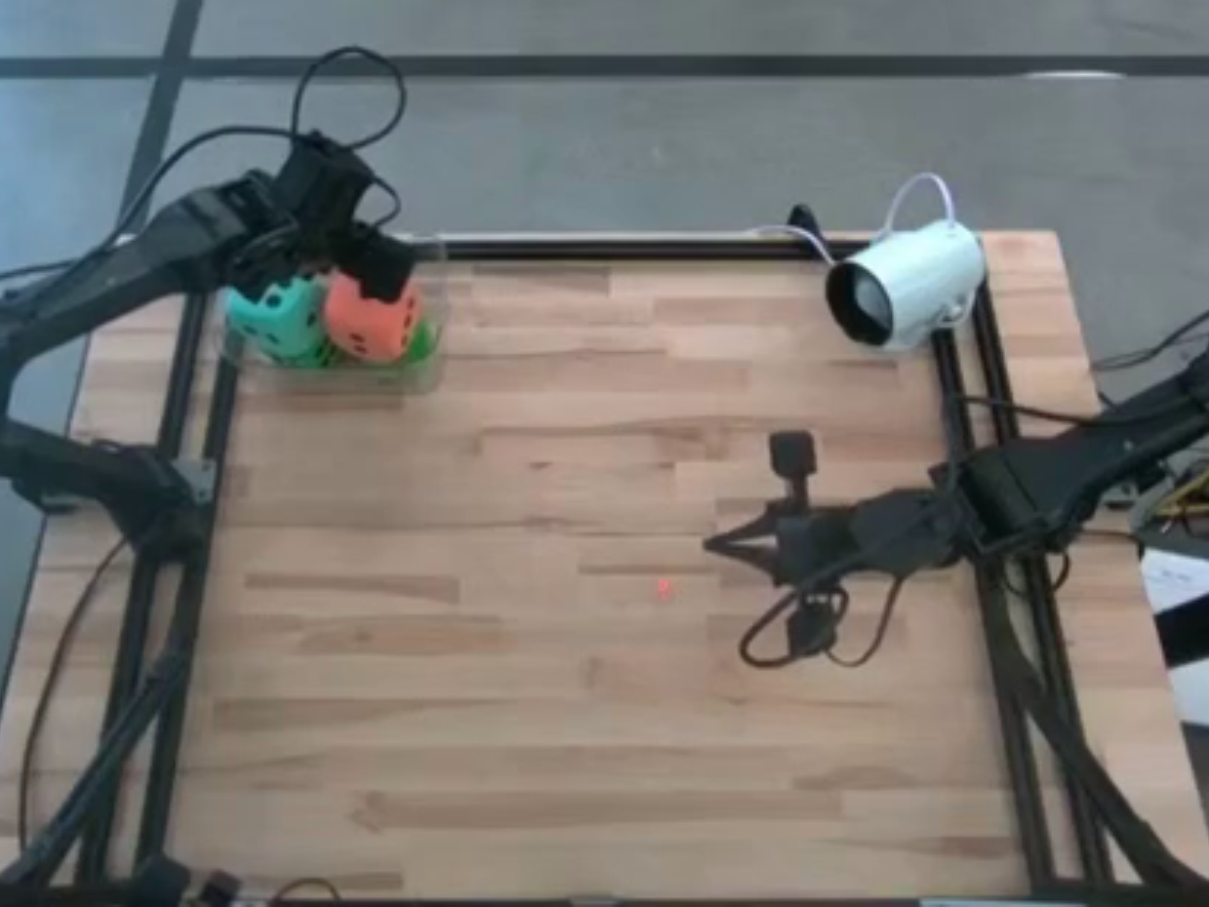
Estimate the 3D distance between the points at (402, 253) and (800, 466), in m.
0.423
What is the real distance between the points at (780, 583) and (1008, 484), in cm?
19.6
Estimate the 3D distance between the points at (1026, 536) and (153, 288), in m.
0.692
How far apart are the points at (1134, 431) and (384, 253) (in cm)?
65.3
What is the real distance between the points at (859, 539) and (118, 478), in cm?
66.2
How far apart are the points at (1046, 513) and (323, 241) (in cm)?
64.2
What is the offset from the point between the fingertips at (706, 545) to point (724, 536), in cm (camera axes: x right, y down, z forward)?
1.3, -1.1, -1.6
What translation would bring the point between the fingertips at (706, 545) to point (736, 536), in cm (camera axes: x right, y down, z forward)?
2.2, -1.2, -2.3
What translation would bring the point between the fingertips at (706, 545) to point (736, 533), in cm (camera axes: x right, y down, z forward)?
2.2, -1.4, -2.2
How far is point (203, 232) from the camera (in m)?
0.731
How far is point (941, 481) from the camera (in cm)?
71.2
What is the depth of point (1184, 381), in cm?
68.8
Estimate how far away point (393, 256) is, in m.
0.900
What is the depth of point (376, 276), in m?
0.907
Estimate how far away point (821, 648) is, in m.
0.762
